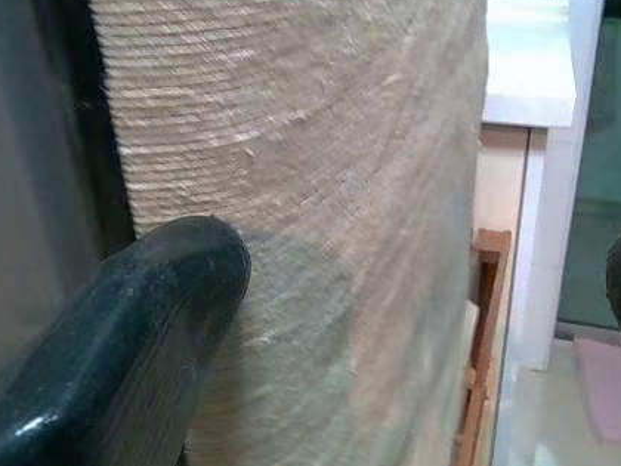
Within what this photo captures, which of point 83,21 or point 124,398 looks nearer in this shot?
point 124,398

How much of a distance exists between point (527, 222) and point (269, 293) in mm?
603

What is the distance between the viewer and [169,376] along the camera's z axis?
0.248 ft

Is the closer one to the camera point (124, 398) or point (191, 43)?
point (124, 398)

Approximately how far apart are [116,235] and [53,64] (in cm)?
3.0

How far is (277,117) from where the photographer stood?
112mm

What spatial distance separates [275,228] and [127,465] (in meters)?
0.058

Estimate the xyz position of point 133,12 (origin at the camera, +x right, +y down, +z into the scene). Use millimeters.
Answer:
(-26, -33, 91)

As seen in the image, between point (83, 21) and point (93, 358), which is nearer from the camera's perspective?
point (93, 358)

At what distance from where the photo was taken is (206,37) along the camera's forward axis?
0.318 ft

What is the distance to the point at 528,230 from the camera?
0.672 meters

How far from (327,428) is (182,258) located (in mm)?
90

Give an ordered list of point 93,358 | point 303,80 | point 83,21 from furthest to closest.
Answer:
point 303,80 > point 83,21 > point 93,358

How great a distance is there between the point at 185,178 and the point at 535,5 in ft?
3.174

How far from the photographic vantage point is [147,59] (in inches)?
3.72

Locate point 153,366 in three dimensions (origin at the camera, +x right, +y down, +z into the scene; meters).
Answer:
(-0.017, 0.015, 0.071)

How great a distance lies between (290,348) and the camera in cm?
13.2

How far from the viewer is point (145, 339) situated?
0.069 m

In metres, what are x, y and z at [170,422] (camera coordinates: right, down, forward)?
(-0.017, 0.023, 0.078)

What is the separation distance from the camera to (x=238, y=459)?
0.433 ft

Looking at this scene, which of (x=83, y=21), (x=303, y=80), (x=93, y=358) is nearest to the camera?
(x=93, y=358)

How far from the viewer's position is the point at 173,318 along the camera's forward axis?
77 millimetres

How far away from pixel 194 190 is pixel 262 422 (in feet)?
0.180
